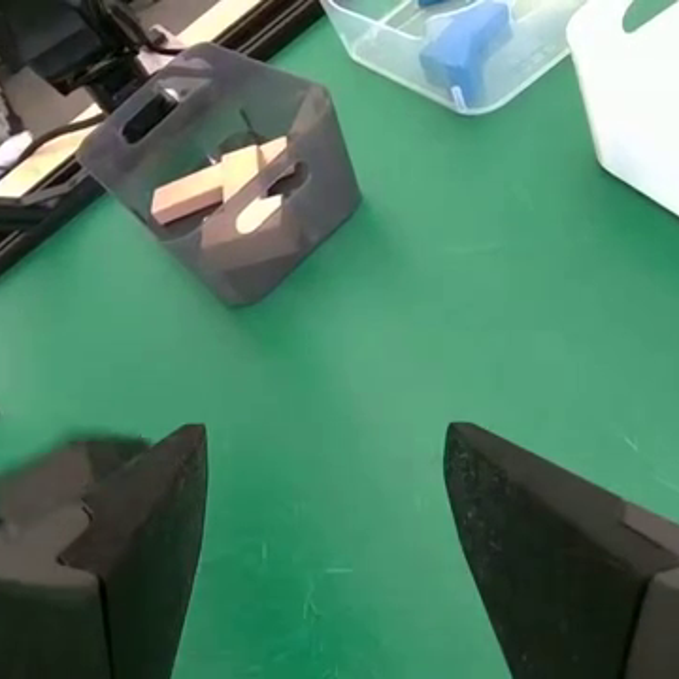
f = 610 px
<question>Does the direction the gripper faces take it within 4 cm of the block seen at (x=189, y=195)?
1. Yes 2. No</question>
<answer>2</answer>
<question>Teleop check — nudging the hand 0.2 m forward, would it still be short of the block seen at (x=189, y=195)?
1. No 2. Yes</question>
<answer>2</answer>
